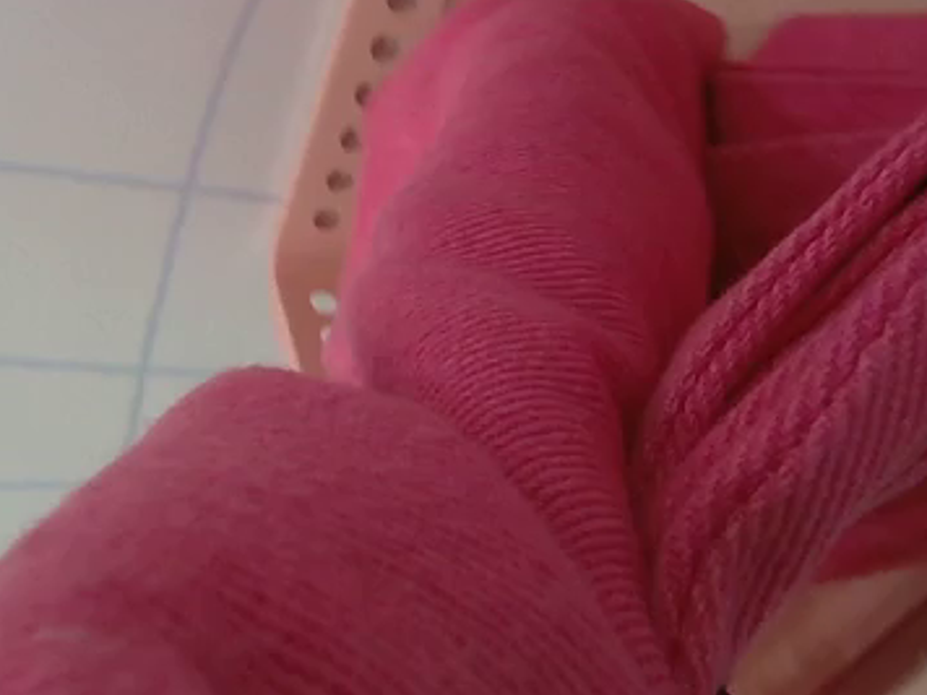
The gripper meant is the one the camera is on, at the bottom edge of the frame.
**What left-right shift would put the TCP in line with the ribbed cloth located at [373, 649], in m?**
left by 0.004

